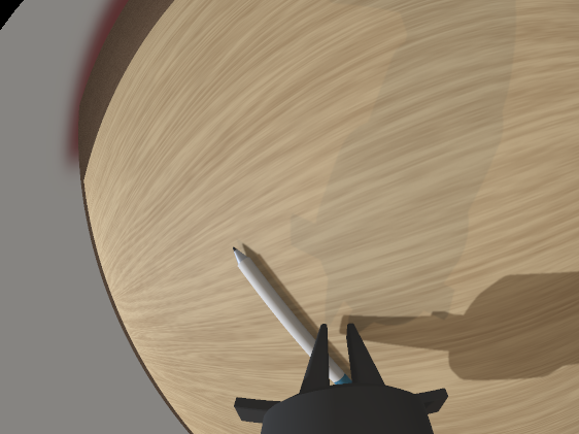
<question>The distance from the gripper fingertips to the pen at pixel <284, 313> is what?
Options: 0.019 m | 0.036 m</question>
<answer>0.036 m</answer>
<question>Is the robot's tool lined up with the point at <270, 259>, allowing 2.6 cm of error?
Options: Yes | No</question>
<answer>No</answer>
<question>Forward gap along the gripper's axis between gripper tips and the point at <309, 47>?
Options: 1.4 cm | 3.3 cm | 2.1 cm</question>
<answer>3.3 cm</answer>
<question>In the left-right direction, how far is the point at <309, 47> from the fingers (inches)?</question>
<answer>Left 0.7 in</answer>
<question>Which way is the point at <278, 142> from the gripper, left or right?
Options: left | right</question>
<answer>left</answer>
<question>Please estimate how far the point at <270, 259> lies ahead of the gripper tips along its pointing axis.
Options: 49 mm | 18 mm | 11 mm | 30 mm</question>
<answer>30 mm</answer>
